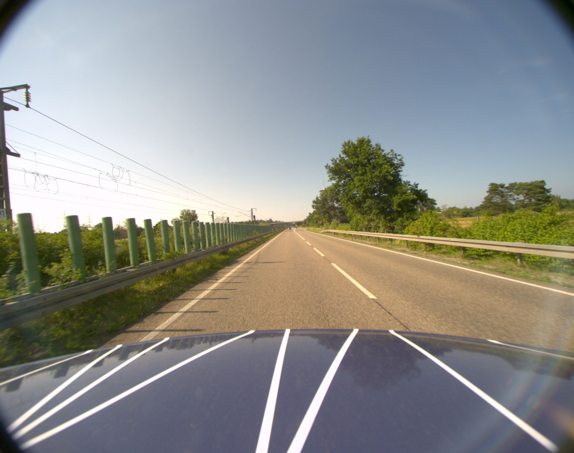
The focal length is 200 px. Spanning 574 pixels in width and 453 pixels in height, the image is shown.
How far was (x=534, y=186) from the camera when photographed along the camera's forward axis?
65759 millimetres

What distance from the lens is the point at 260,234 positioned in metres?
24.1

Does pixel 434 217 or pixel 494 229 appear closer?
pixel 494 229

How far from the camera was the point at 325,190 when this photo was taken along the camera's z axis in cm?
4896

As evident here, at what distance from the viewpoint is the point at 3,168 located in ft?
28.3

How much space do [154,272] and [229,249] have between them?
6598mm

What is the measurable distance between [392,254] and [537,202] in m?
90.7

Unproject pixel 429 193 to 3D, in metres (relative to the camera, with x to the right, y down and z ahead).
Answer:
(14.55, -3.64, 20.79)

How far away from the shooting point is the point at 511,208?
6932 cm

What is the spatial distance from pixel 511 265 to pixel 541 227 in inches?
93.7

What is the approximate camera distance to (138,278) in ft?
15.3

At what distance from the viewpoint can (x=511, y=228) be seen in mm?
8009

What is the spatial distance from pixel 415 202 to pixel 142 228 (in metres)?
24.3

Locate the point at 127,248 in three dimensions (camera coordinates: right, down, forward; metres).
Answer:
(-3.96, 0.49, 4.96)

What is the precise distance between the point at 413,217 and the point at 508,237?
11598mm

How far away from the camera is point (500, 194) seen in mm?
70521

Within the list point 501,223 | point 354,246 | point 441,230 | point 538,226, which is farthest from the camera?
point 354,246

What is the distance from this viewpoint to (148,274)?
4972 mm

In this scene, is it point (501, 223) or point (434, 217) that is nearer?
point (501, 223)

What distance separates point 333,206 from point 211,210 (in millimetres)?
42425

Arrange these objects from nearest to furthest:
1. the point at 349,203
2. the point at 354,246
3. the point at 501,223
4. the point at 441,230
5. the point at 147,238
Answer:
the point at 147,238 → the point at 501,223 → the point at 441,230 → the point at 354,246 → the point at 349,203

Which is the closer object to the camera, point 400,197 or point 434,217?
point 434,217

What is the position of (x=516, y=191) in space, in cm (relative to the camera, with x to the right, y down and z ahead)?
(7642, -1233, 6741)
